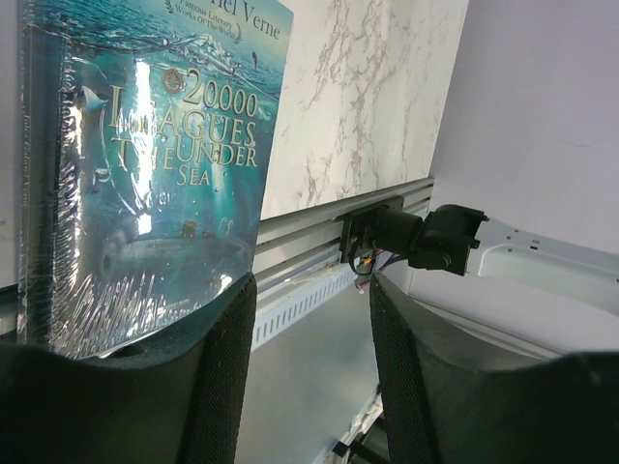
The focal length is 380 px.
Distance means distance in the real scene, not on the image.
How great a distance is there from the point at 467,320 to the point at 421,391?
2.715 feet

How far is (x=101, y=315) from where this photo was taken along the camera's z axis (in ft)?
0.653

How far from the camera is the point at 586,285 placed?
0.409 metres

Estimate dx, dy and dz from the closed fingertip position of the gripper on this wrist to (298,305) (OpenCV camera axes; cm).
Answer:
(-1.7, 6.6, 29.2)

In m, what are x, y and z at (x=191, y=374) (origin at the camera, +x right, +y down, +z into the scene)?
(-0.024, 0.027, 0.072)

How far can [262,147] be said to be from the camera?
0.272 m

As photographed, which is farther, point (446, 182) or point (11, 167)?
point (446, 182)

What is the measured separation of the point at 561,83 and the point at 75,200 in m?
0.767

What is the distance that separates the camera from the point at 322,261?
1.510ft

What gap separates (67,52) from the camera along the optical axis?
15.4cm

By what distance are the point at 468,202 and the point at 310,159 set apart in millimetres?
514

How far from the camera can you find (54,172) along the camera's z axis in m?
0.164

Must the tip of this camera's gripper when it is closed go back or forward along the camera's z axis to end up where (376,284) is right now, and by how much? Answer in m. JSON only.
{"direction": "back", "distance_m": 0.019}

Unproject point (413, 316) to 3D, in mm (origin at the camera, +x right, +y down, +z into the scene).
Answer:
(26, 22, 99)

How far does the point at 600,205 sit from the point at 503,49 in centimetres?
33.0

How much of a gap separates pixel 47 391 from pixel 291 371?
0.465m

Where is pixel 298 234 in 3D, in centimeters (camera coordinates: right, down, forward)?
(-1.8, 0.1, 40.4)

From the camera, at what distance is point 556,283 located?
16.82 inches

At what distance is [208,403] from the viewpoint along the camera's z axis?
83 mm

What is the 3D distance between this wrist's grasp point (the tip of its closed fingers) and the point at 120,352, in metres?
0.081

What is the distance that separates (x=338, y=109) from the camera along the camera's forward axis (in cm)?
39.7

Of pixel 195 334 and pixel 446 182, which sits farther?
pixel 446 182

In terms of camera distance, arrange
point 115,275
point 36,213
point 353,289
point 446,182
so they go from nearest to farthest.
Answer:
point 36,213
point 115,275
point 353,289
point 446,182

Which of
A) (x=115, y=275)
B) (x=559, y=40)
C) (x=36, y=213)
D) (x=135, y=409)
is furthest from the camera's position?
(x=559, y=40)

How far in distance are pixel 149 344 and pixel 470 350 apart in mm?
68

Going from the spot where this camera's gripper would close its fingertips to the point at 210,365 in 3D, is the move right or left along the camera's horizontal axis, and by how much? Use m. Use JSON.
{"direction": "left", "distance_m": 0.022}

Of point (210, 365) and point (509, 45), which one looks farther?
point (509, 45)
